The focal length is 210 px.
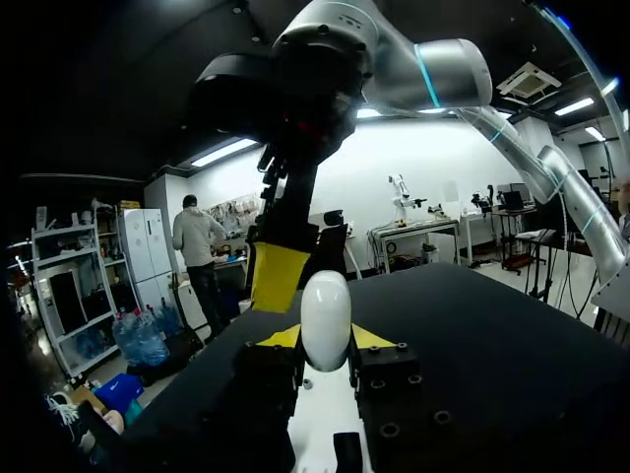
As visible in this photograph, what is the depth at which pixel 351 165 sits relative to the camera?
3023 mm

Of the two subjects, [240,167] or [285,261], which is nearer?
[285,261]

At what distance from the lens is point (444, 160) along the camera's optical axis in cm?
282.1

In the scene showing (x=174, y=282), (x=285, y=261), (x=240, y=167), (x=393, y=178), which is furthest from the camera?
(x=240, y=167)

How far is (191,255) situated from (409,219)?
105.15 inches

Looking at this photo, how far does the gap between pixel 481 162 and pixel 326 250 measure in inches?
126.58

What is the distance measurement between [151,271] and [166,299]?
0.499m

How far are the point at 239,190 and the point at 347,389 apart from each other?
3.590m

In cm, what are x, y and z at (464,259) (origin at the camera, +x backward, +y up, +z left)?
(-271.7, -17.8, -207.4)

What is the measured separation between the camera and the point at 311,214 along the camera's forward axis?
3.142 m

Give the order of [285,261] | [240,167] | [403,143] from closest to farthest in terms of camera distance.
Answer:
1. [285,261]
2. [403,143]
3. [240,167]

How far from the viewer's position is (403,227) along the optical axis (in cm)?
231.7

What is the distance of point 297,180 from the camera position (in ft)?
0.324

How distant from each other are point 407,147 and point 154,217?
4.286 meters

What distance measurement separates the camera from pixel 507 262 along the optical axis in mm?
2001

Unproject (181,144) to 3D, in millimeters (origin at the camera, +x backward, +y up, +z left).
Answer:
(-2712, 1882, 2681)

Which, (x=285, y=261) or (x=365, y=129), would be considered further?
(x=365, y=129)

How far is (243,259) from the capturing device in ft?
8.846

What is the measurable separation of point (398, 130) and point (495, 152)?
2028mm

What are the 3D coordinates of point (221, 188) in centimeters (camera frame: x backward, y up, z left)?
(-326.0, 106.2, 192.0)

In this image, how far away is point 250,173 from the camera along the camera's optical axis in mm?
3202

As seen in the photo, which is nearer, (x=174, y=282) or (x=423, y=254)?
(x=174, y=282)

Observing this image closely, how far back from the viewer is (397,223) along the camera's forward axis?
272.1cm
